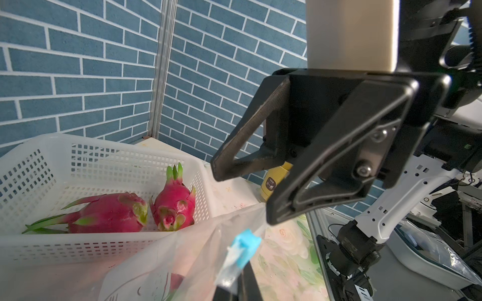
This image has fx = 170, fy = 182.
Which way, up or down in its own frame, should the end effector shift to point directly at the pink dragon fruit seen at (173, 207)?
down
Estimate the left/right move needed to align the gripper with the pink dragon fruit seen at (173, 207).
124 mm left
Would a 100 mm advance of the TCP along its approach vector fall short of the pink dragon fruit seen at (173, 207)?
yes
